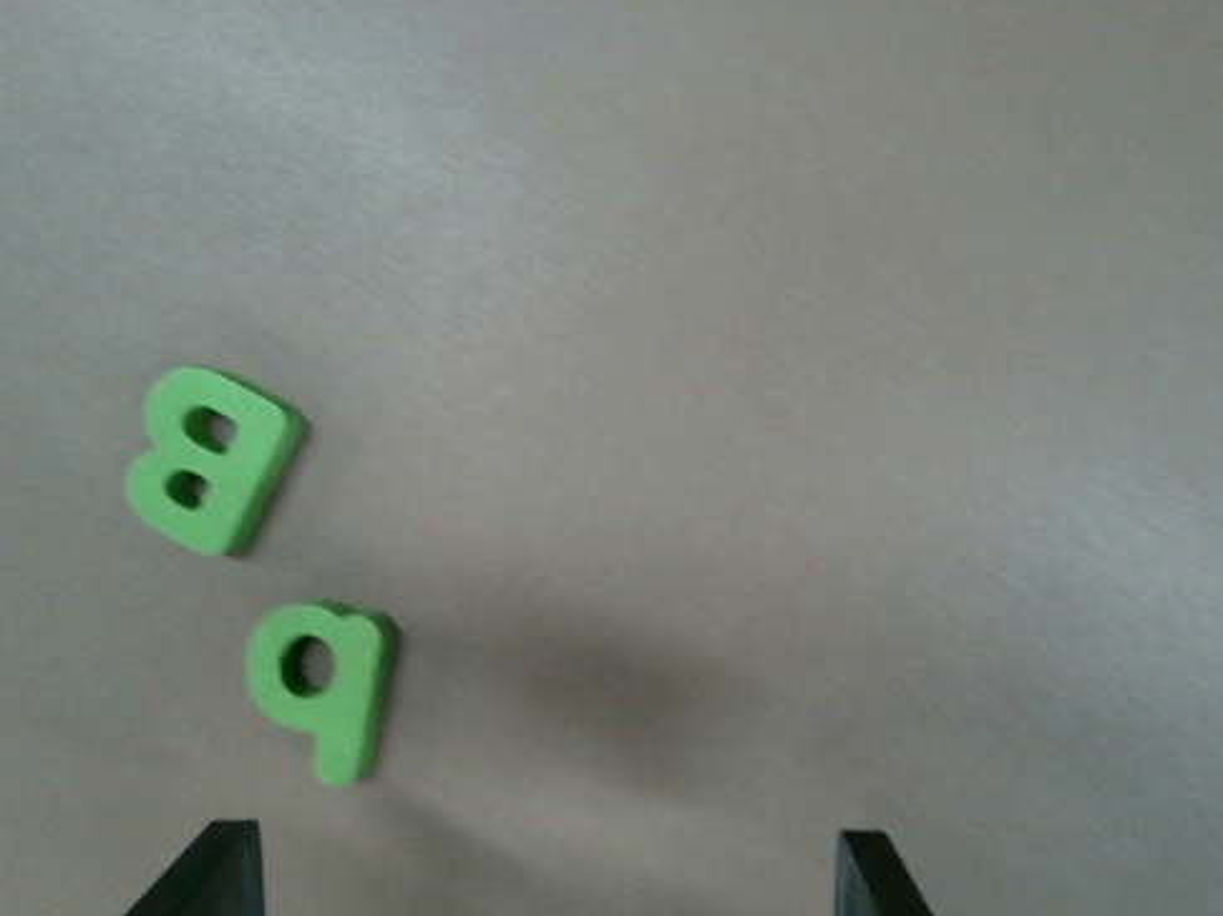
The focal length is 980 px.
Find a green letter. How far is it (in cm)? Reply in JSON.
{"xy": [205, 484], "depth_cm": 18.1}
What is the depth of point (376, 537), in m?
0.183
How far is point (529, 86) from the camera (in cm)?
17.4
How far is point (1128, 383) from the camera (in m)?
0.177
